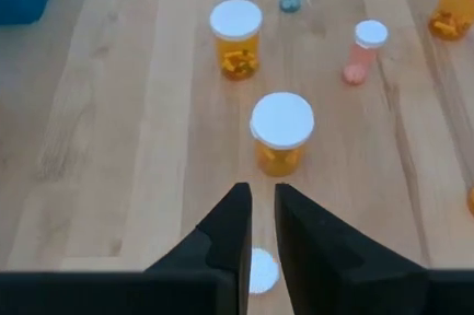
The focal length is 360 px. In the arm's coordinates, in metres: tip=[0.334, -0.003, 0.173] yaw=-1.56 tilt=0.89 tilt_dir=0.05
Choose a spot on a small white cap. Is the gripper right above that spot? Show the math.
Small white cap: pixel (259, 269)
Spot straight below the gripper: (260, 273)
Error right in the image ~ 0.000 m
Error up in the image ~ 0.002 m
Image right, in the arm's axes = (cos(yaw), sin(yaw)) = (cos(-1.56), sin(-1.56)) = (0.011, -1.000)
Image up, in the arm's axes = (-sin(yaw), cos(yaw)) = (1.000, 0.011)
Move = error right * image right + error up * image up = 0.000 * (0.011, -1.000) + 0.002 * (1.000, 0.011) = (0.002, 0.000) m
Target = tip + move = (0.334, -0.003) + (0.002, 0.000) = (0.336, -0.003) m
Distance to move = sqrt(0.002**2 + 0.000**2) = 0.002 m
Lined up (within 0.02 m)? 0.002 < 0.02, so yes
